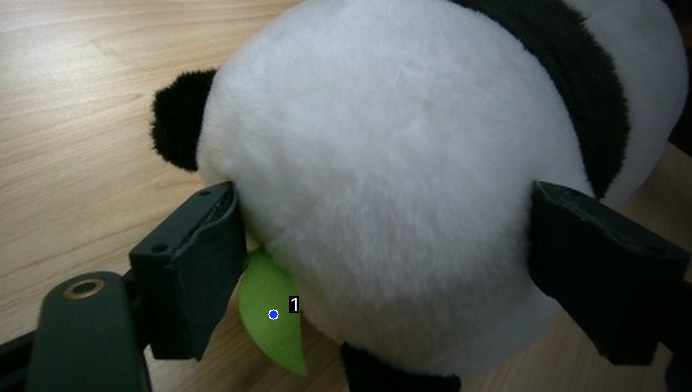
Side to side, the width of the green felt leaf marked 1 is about 1.5 cm.
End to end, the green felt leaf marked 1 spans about 2.8 cm.
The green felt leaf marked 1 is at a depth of 8.7 cm.
